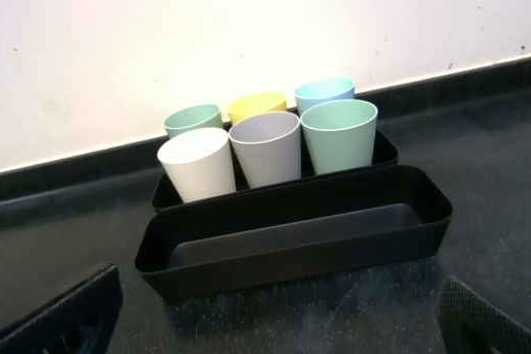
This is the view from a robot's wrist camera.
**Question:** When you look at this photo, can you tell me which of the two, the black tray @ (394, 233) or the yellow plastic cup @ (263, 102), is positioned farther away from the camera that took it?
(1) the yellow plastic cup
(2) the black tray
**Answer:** (1)

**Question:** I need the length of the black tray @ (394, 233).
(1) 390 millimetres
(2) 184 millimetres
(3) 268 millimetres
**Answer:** (3)

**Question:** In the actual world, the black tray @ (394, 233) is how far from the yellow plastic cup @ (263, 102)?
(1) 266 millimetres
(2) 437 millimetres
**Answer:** (1)

